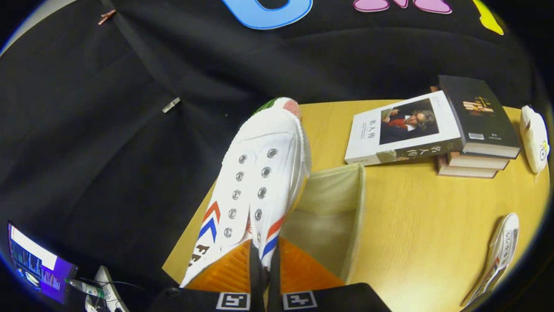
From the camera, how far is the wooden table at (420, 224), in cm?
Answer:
30.2
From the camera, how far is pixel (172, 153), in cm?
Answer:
95.9
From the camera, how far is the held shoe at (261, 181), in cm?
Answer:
14.9
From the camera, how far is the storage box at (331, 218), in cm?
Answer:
39.1
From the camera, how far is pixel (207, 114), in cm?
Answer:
103.7
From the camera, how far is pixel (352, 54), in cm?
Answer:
58.3
